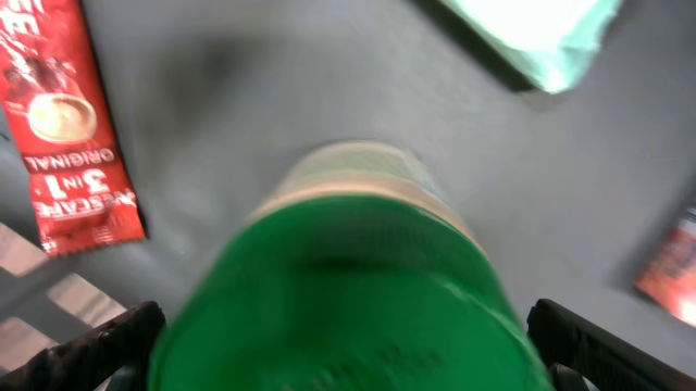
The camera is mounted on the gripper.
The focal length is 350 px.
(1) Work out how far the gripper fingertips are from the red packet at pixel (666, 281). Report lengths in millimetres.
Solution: 113
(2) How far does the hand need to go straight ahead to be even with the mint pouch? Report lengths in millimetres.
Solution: 29
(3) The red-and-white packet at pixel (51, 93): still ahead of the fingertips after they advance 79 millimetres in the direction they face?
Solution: no
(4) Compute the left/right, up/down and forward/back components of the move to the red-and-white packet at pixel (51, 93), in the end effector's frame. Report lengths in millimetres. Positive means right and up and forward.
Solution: (-96, 52, 46)
